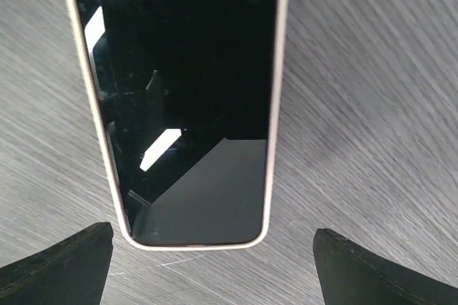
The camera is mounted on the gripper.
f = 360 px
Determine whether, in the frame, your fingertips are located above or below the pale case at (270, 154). Below
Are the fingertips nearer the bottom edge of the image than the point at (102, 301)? No
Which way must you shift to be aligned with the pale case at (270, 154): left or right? Right
